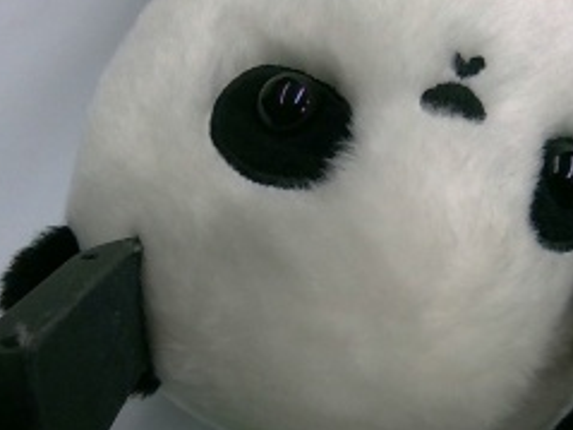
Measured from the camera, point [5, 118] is 19.1 cm away.
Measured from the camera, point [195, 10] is 9.4 cm away.
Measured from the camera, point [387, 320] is 7.9 cm away.
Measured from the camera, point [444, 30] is 9.2 cm away.
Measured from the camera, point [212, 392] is 9.4 cm away.
